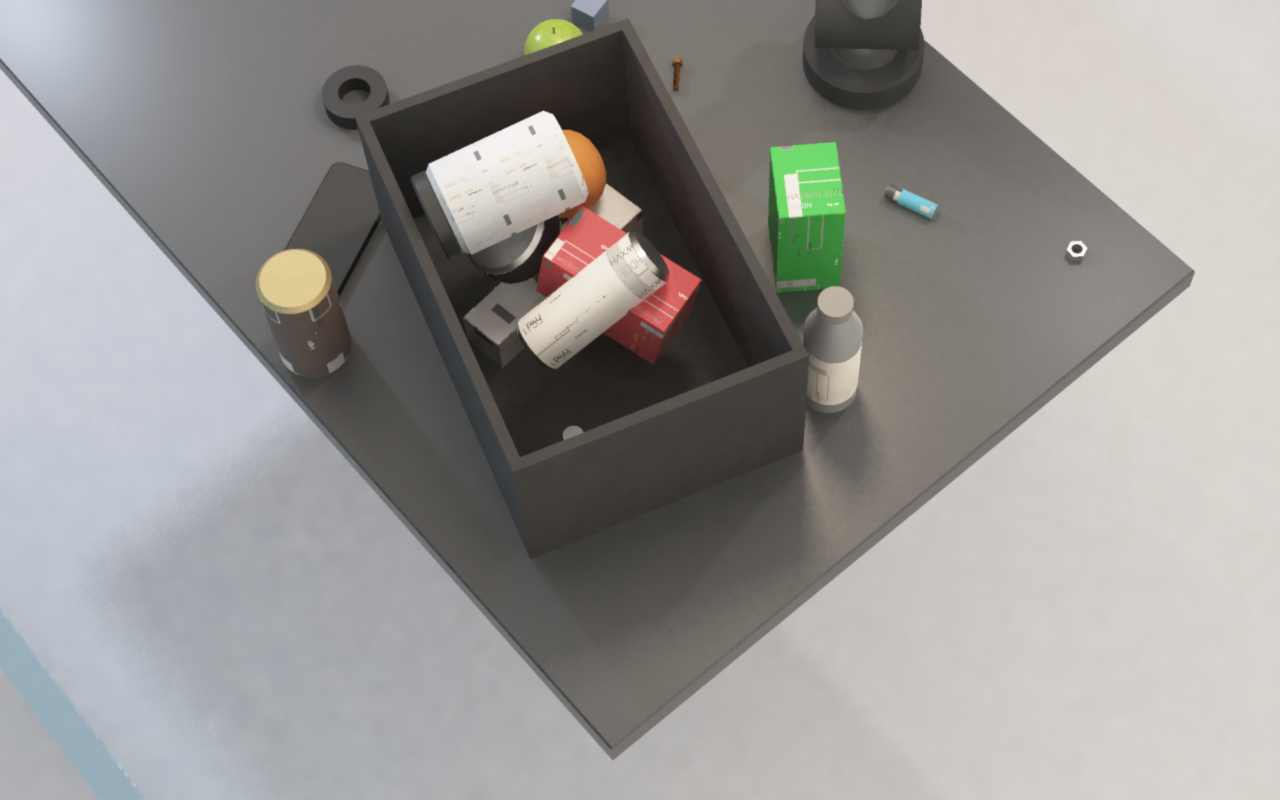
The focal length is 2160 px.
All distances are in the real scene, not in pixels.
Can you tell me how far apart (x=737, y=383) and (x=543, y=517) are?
204 millimetres

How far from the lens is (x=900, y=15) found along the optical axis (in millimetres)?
1982

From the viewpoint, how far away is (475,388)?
5.764 ft

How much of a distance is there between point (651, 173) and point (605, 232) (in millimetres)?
189

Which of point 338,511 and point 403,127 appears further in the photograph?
point 338,511

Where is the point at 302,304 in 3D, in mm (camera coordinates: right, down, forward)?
(-290, -82, 1856)

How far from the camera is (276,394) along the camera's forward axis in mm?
2813

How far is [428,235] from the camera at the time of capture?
202.6 cm

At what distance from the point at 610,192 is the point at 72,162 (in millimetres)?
1272

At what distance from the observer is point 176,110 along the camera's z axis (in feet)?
6.92

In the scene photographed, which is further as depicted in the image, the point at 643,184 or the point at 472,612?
the point at 472,612

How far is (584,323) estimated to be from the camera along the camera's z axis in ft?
6.01

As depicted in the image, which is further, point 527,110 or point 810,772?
point 810,772

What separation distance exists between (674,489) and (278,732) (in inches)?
36.17

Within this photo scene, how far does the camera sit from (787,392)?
179.9 centimetres

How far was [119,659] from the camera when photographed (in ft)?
8.68

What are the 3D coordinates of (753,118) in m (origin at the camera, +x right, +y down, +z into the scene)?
(0.109, -0.271, 2.080)
